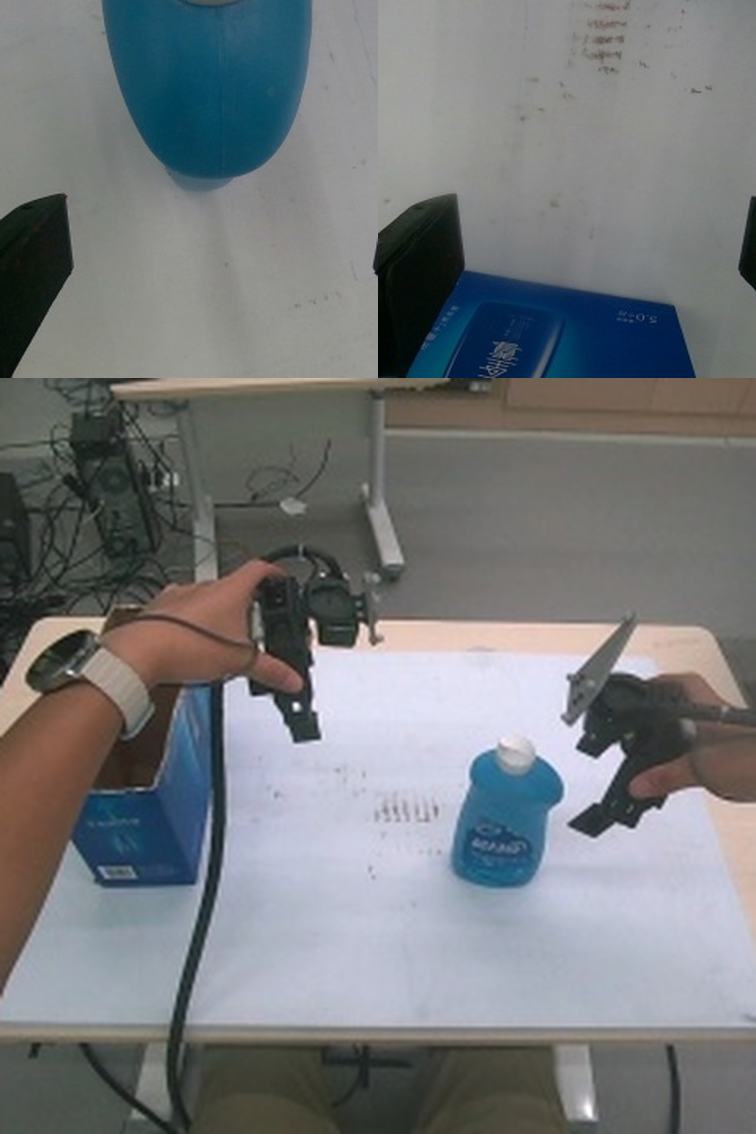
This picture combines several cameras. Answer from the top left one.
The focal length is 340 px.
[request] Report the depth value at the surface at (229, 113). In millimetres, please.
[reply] 81 mm
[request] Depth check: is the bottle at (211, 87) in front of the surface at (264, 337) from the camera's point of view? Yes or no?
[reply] Yes
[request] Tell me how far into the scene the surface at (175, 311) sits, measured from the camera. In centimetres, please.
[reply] 23.9 cm
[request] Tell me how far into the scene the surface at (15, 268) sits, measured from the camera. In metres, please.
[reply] 0.067 m
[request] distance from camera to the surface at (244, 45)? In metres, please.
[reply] 0.074 m
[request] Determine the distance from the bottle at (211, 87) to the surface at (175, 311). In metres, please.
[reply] 0.195 m
